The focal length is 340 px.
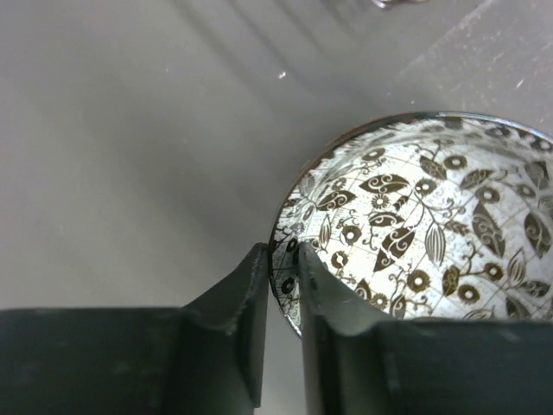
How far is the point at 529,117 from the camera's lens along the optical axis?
16.9 centimetres

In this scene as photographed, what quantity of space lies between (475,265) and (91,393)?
0.540ft

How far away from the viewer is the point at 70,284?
240 mm

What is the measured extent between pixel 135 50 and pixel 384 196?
15.8 cm

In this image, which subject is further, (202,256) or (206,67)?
(202,256)

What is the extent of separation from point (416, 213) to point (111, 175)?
0.181 metres

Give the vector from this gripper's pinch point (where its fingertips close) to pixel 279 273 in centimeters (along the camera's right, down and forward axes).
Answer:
(-0.2, 0.8, -0.9)

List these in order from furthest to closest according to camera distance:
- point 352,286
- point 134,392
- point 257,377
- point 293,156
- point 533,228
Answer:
point 293,156
point 352,286
point 533,228
point 257,377
point 134,392

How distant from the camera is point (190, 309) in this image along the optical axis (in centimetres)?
7.9

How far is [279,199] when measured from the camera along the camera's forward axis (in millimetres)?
200

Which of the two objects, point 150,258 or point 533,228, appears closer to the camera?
point 533,228

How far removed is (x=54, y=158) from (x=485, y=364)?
0.251 m

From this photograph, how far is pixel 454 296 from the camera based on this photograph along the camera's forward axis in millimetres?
159

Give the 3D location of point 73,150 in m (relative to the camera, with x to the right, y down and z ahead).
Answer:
(-0.131, -0.036, 0.211)

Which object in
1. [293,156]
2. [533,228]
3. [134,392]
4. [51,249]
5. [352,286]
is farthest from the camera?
[51,249]

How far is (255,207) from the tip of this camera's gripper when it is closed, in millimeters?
60

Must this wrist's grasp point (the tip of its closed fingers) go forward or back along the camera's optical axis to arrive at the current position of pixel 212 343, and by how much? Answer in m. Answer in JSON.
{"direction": "back", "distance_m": 0.103}

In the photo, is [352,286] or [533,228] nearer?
[533,228]

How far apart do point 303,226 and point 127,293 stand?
0.507 feet

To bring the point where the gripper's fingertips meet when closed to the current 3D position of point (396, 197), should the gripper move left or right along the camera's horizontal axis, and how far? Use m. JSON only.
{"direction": "right", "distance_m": 0.053}

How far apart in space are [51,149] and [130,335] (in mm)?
229

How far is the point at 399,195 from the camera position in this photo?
15.7 centimetres

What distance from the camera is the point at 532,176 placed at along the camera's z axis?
0.416ft

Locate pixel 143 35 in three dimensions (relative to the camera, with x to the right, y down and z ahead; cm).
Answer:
(-7.6, -9.6, 18.6)

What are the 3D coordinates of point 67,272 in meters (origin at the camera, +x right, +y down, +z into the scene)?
(-0.151, 0.046, 0.237)

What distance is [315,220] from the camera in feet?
0.508

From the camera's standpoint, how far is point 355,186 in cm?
15.5
